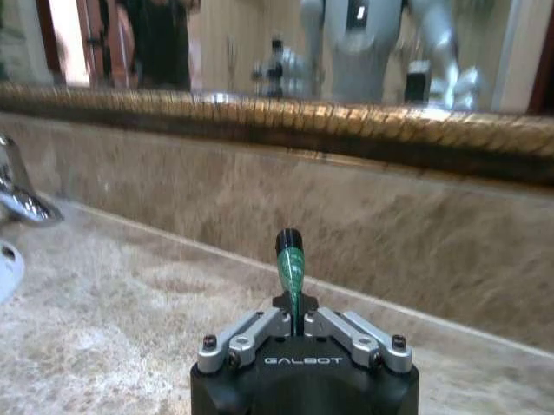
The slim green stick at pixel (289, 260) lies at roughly 0.23 meters from the camera.
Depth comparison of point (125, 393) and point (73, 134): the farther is point (73, 134).
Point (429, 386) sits 0.25 meters from the camera.
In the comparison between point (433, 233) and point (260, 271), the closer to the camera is point (433, 233).
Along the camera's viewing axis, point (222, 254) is 0.43 meters out.
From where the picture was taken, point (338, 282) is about 0.35 meters away.
